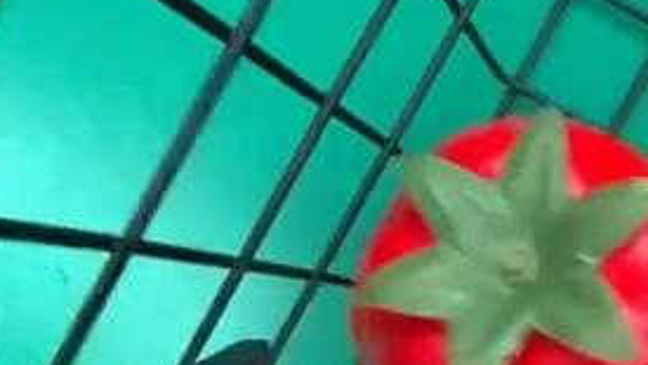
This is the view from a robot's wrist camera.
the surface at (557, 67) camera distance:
18.1cm.
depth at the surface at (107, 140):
20.7cm.
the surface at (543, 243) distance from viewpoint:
11.6cm.
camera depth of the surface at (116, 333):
20.2cm.
